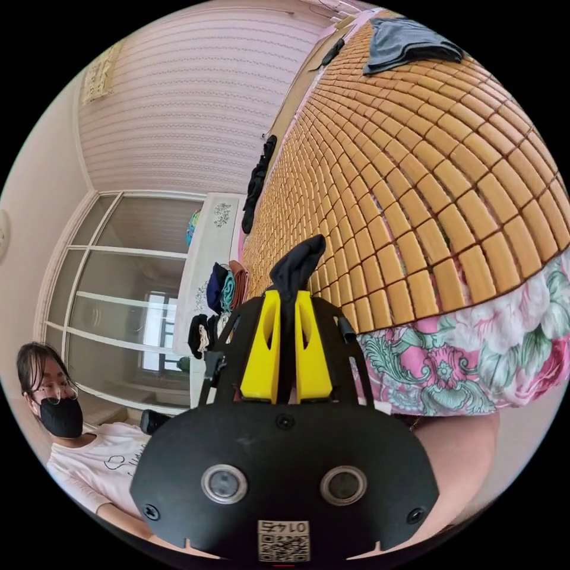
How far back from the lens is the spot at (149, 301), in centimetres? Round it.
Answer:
Approx. 135 cm.
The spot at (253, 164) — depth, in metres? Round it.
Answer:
Approx. 1.63 m.
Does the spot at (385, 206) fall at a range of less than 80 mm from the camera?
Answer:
No.
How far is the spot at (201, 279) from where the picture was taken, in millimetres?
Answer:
Approx. 1481 mm.
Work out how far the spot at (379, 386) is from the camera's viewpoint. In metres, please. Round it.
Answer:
Approx. 0.15 m.
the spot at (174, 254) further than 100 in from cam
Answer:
No.
